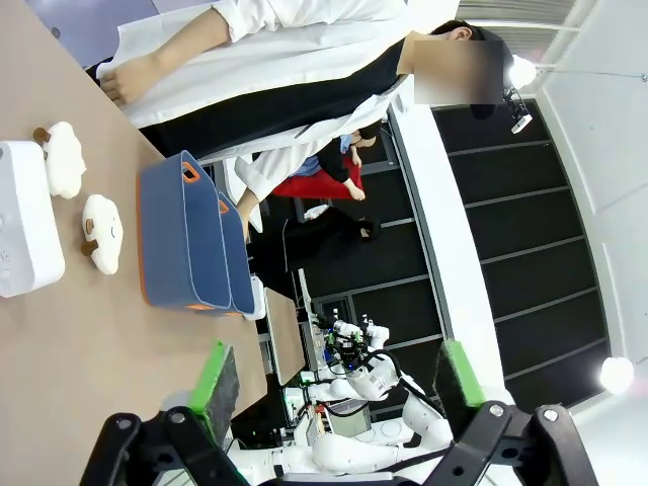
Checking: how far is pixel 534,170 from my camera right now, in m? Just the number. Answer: 4.503
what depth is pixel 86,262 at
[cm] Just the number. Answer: 41.0
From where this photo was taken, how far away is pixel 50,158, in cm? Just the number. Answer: 31.7
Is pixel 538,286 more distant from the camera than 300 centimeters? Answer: Yes.
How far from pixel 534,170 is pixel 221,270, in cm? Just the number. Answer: 505.1
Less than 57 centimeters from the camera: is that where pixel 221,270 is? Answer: No.
